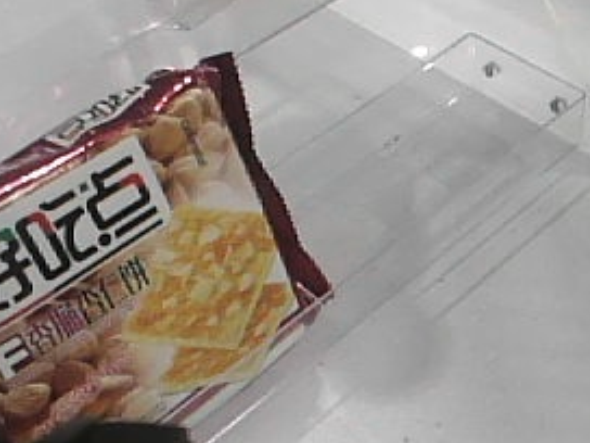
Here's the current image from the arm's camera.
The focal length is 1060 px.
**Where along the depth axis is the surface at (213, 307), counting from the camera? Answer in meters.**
0.413

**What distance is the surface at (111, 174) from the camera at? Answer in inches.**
14.7

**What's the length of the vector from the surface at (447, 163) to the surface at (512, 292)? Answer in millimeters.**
91

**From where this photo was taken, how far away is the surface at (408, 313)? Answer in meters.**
0.468

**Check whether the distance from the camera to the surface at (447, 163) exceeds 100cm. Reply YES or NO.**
NO

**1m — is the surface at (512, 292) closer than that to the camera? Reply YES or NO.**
YES

